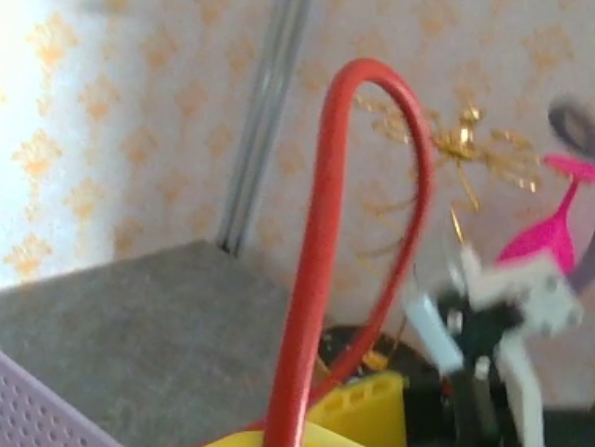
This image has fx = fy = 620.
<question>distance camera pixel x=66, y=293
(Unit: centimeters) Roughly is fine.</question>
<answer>72 cm</answer>
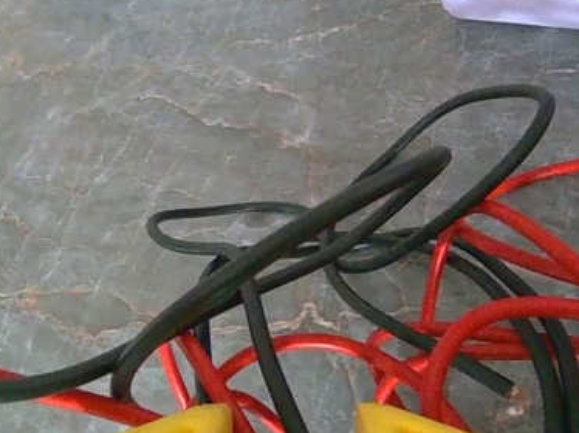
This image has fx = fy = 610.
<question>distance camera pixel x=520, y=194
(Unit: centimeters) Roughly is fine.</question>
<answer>17 cm</answer>
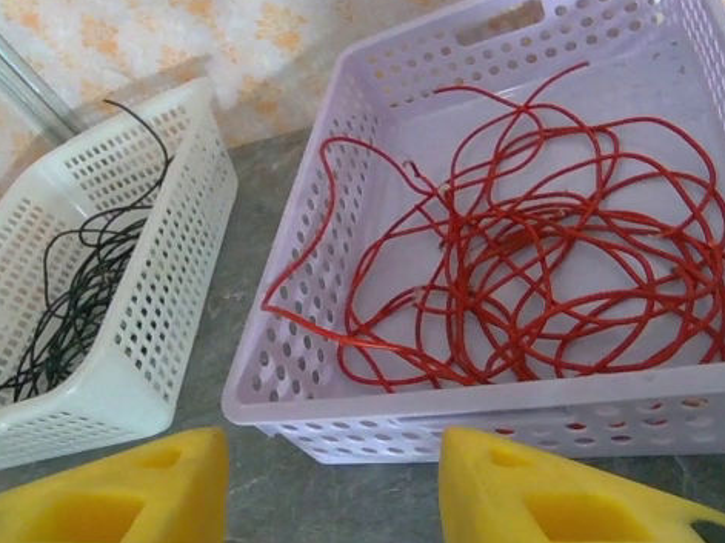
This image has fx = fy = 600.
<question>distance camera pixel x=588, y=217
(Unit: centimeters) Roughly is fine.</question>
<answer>36 cm</answer>
